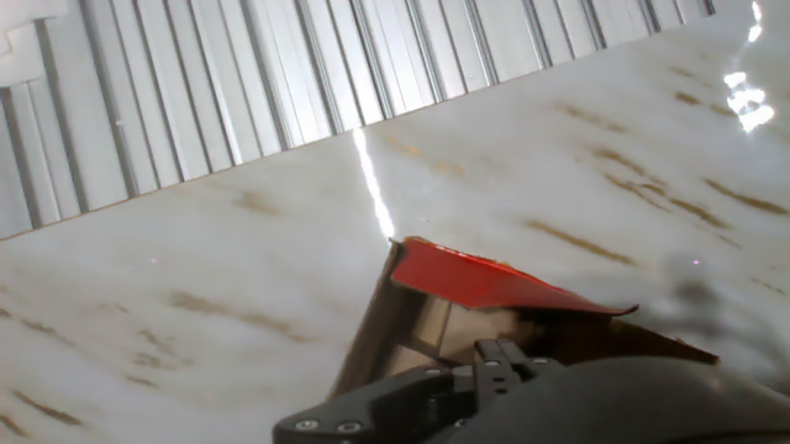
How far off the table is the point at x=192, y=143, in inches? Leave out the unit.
0.0
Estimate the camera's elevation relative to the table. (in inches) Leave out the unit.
18.0
